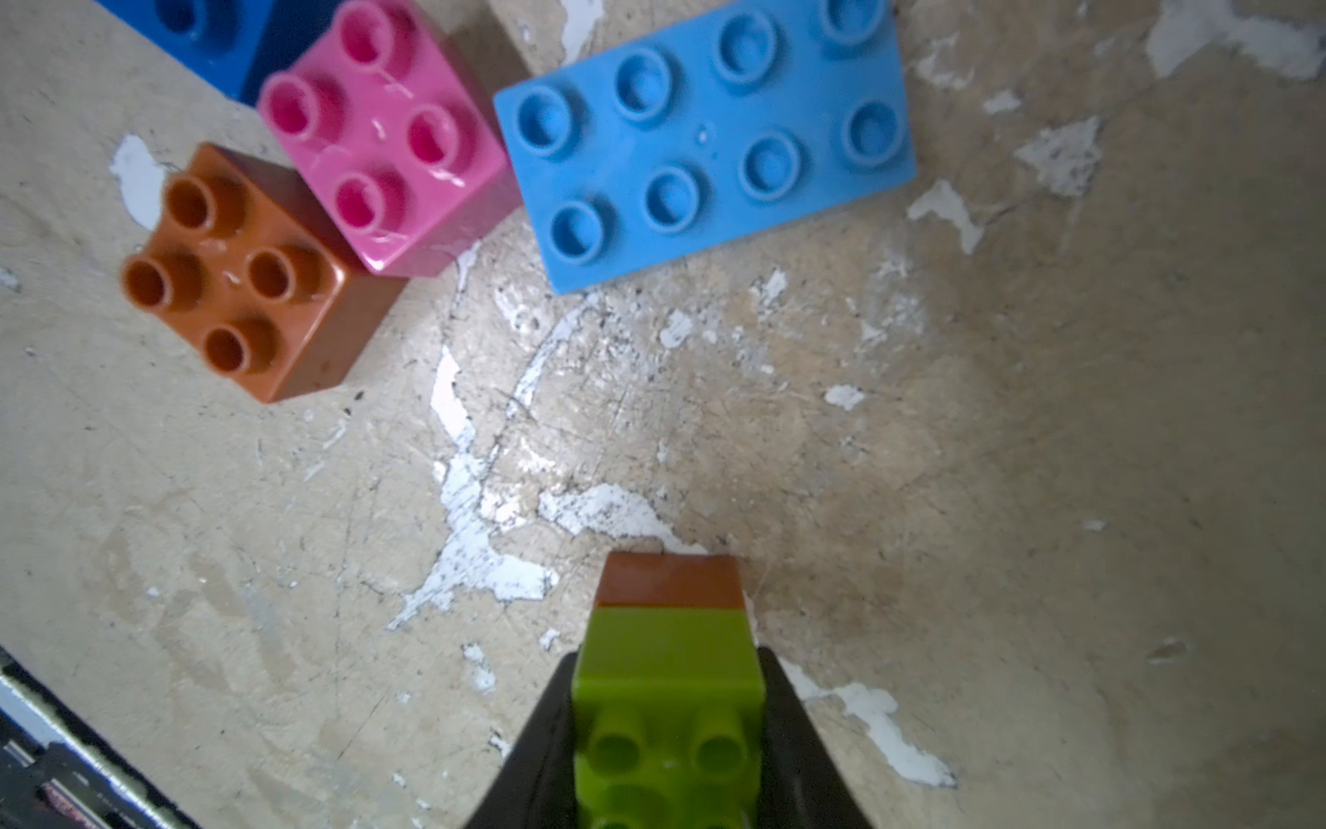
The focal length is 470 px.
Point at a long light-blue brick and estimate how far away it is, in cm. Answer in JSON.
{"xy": [705, 144], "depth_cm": 7.8}
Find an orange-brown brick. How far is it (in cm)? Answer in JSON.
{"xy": [669, 581], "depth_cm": 10.3}
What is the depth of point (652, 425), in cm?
10.7
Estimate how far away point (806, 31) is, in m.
0.074
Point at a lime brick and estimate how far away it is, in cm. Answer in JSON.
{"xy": [667, 700], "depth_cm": 7.7}
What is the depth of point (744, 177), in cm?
7.5
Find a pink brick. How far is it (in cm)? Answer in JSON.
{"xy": [388, 137], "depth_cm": 7.9}
